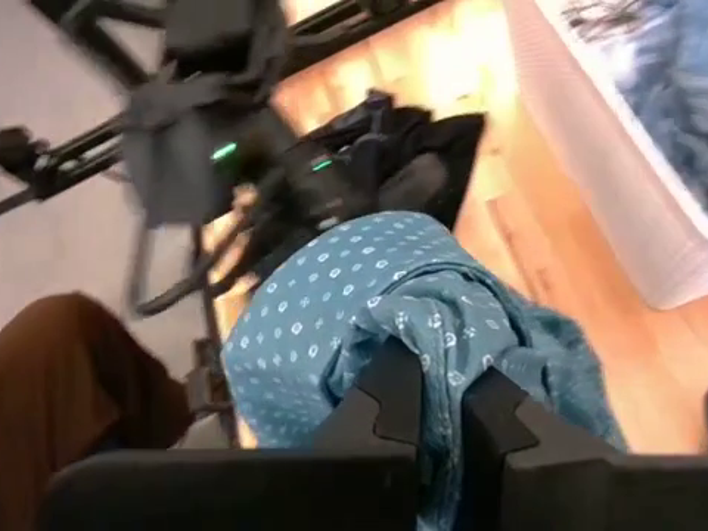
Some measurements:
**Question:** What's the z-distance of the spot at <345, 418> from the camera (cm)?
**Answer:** 6.5

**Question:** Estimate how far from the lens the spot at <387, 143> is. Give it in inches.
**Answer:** 23.3

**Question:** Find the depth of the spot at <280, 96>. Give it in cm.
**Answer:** 72.5

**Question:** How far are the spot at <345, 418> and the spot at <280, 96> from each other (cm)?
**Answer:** 72.3

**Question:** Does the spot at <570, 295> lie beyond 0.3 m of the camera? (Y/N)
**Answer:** Y

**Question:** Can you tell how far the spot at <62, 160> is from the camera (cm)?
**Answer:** 80.1

